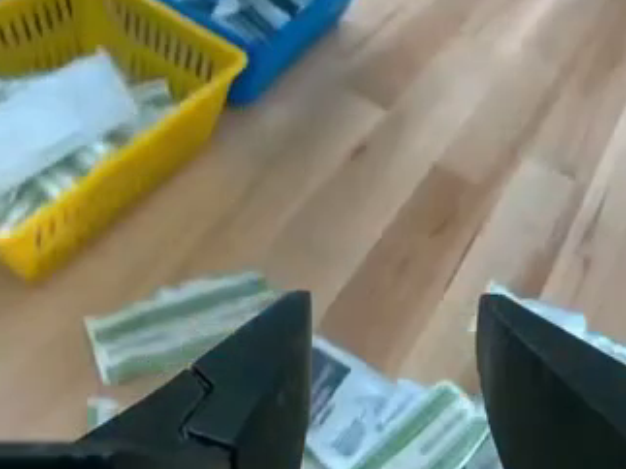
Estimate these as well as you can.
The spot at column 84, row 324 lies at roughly 0.279 m from the camera.
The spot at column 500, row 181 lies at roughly 0.377 m from the camera.
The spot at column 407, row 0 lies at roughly 0.473 m from the camera.
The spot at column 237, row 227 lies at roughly 0.323 m from the camera.
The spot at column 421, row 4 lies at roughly 0.473 m from the camera.
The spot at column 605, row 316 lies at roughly 0.330 m from the camera.
